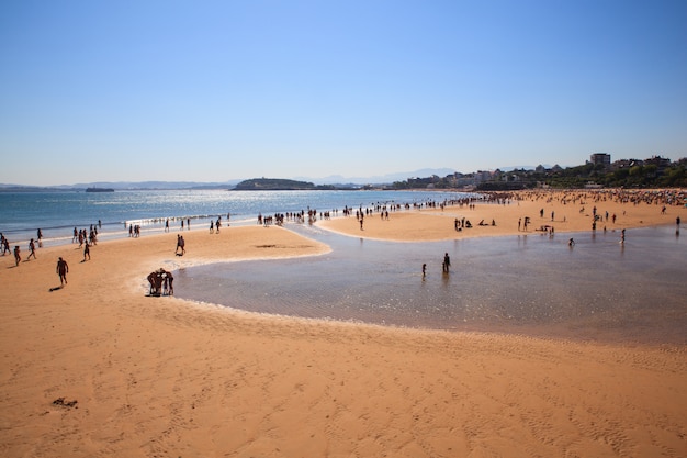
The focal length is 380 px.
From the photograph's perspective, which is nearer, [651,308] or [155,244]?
[651,308]

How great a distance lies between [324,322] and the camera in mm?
12875

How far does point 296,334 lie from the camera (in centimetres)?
1162

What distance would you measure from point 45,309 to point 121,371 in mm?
7566

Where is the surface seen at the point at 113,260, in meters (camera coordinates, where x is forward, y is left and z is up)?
(24.41, 14.91, -2.06)

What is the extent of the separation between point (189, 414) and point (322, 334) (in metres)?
5.04

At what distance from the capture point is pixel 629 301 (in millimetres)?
15250

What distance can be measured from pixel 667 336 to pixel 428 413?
9.39 m

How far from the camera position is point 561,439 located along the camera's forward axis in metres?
6.48

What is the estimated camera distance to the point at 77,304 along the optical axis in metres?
14.6

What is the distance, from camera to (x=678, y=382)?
8656mm

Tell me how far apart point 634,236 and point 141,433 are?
133 feet

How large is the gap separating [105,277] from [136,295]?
5.07m

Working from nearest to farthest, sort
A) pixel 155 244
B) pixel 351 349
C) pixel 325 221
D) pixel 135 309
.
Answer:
pixel 351 349
pixel 135 309
pixel 155 244
pixel 325 221

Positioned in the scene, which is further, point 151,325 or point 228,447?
point 151,325

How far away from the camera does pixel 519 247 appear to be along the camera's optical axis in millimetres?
29172

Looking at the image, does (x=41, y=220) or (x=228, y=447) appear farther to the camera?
(x=41, y=220)

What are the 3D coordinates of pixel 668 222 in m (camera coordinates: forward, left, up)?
(44.22, -38.23, 0.77)

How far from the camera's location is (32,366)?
9031 millimetres

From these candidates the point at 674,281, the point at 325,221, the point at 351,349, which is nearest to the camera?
the point at 351,349

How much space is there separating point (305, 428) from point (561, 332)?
30.5ft

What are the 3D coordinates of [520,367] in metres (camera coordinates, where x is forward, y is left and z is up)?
(9.30, -4.38, -3.42)

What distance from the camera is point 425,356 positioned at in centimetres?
996
